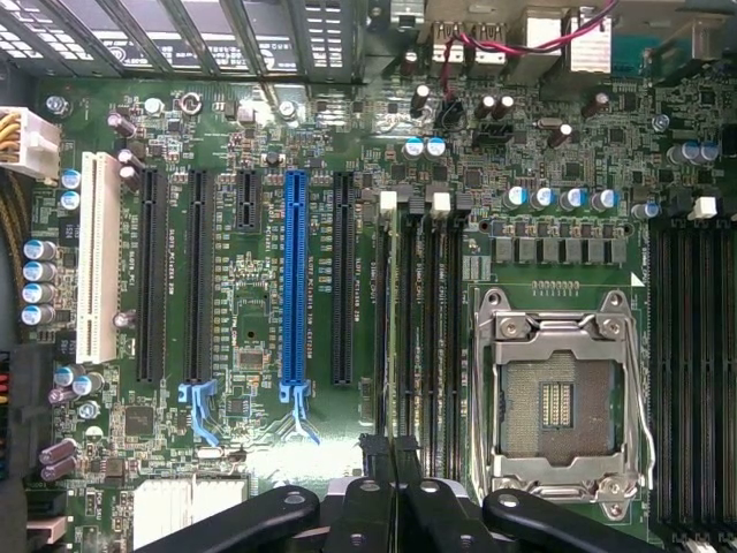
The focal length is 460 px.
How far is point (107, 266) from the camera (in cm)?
18.7
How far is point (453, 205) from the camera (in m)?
0.189
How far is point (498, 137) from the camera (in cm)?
20.0
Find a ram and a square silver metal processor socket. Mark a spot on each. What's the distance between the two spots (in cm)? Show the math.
Ram: at (393, 323), depth: about 19.3 cm
Square silver metal processor socket: at (559, 396), depth: about 19.9 cm
Offset across the image: about 8.1 cm
Depth offset = 19.9 - 19.3 = 0.6 cm
Distance = sqrt(offset across the image^2 + depth offset^2) = sqrt(8.1^2 + 0.6^2) = 8.1 cm
